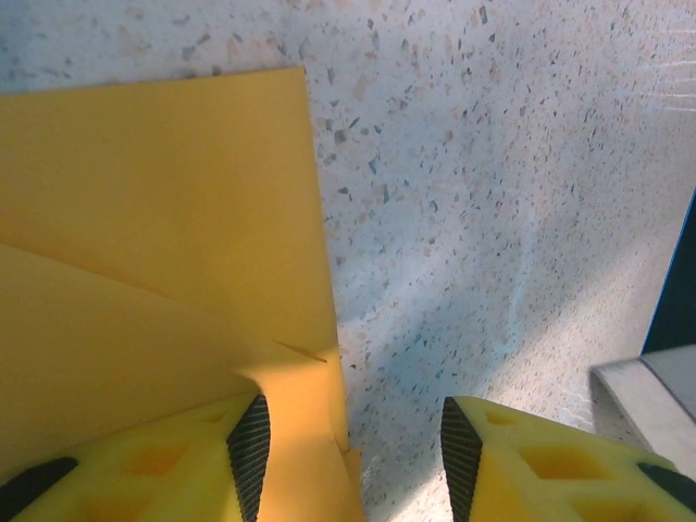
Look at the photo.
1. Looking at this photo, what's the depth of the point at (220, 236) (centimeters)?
approximately 7.5 cm
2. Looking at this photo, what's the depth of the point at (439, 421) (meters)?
approximately 0.164 m
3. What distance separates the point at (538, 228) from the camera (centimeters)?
approximately 18.0 cm
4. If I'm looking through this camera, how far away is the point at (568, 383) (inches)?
approximately 11.8 in
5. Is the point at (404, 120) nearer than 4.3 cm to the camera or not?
no
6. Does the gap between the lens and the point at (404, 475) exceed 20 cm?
no
